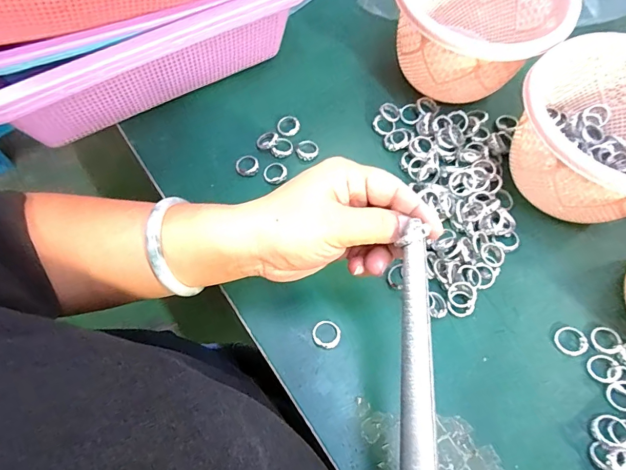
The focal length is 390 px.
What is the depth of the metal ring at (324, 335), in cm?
30.2
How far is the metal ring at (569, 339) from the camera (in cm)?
30.4
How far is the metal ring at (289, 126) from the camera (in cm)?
36.8
